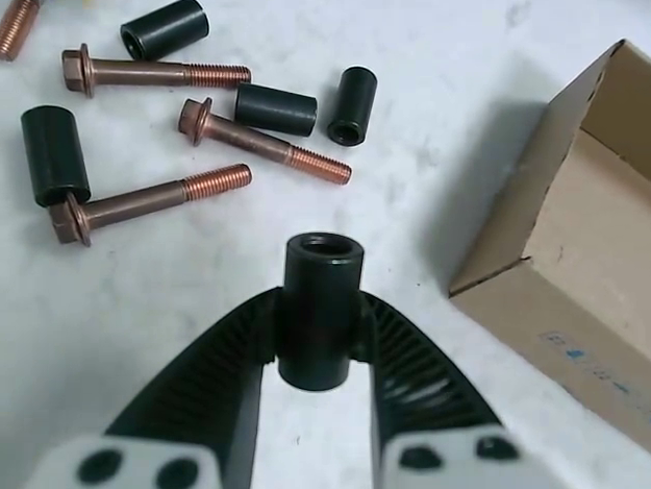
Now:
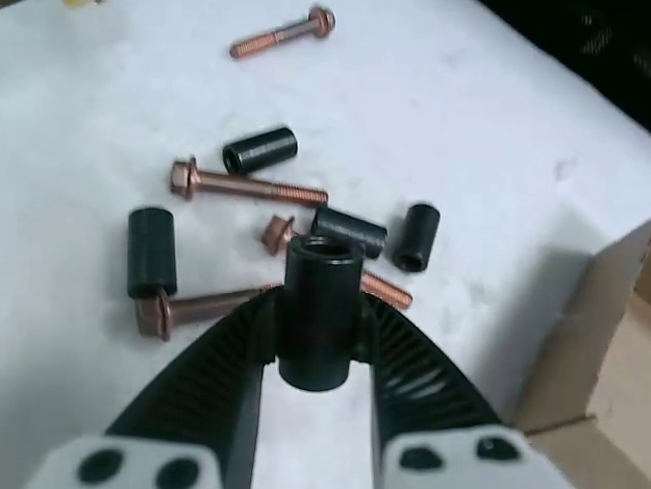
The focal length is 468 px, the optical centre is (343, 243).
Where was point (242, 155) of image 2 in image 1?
[142, 37]
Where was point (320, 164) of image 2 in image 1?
[238, 37]
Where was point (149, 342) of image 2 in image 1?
[70, 248]
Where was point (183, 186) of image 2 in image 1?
[79, 78]
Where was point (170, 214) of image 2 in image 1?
[68, 112]
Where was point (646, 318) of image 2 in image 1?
[600, 162]
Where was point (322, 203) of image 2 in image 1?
[244, 81]
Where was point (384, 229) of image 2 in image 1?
[314, 100]
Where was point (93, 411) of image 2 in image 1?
[25, 323]
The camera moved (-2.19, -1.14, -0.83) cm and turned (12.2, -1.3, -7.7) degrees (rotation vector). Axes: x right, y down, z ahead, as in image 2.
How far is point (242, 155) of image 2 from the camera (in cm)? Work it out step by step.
In image 1: (142, 37)
Lens distortion: small
Corrected for the turn = (142, 37) rotated by (-12.2, 1.3, 7.7) degrees = (189, 126)
Shift in x = 189 − 242 = -53 px
Pixels from centre = 189 − 343 = -154 px
Depth = (focal length × move right − pixels from centre × move ahead) / shift = (468 × (-2.19) − (-154) × (-0.83)) / (-53) = (-1024.92 − 127.82) / (-53) = -1152.74 / (-53) = 21.7 cm
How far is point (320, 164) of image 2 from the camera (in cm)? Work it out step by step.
In image 1: (238, 37)
Lens distortion: small
Corrected for the turn = (238, 37) rotated by (-12.2, 1.3, 7.7) degrees = (276, 137)
Shift in x = 276 − 320 = -44 px
Pixels from centre = 276 − 343 = -67 px
Depth = (focal length × move right − pixels from centre × move ahead) / shift = (468 × (-2.19) − (-67) × (-0.83)) / (-44) = (-1024.92 − 55.61) / (-44) = -1080.53 / (-44) = 24.6 cm
